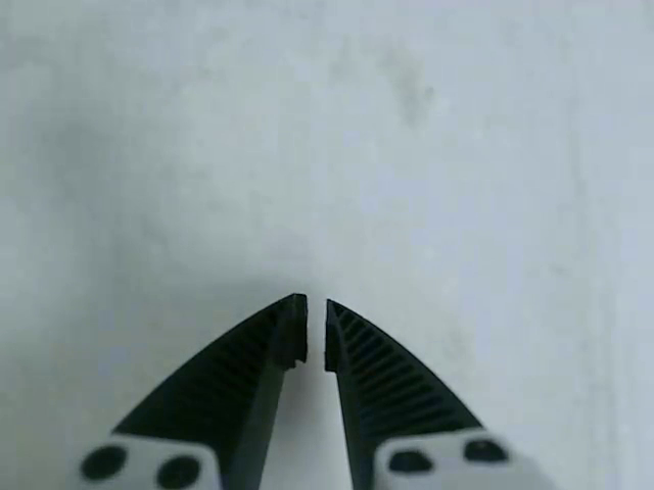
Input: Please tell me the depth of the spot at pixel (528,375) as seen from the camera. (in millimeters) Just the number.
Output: 134
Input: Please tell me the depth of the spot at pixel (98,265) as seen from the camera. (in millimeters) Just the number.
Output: 142
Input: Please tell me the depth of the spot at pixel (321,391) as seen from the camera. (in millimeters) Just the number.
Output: 136
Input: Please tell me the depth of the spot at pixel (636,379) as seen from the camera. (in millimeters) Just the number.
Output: 132
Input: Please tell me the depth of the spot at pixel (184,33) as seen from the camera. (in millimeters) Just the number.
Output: 149
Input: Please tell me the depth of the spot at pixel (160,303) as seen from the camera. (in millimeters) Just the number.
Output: 140
